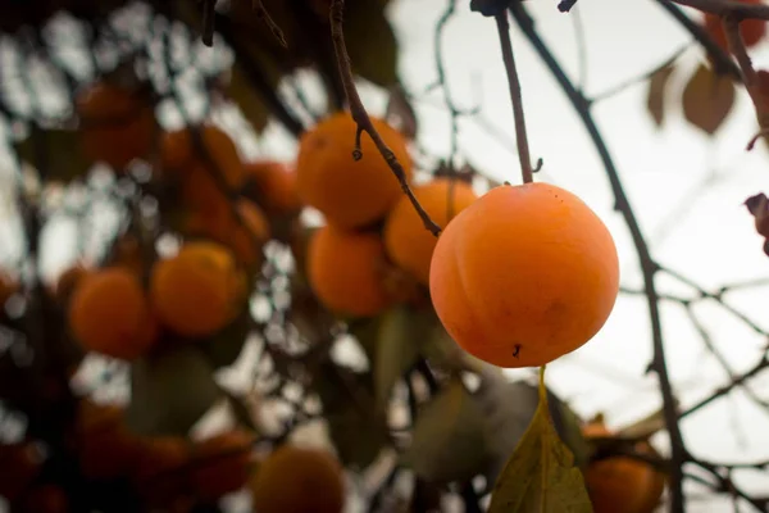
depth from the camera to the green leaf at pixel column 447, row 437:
23.7 inches
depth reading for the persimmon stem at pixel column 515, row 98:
16.1 inches
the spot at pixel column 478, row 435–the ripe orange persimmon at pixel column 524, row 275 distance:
9.8 inches
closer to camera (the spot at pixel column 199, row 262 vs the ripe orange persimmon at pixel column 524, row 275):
the ripe orange persimmon at pixel column 524, row 275
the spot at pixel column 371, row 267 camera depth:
25.4 inches
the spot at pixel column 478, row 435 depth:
24.0 inches
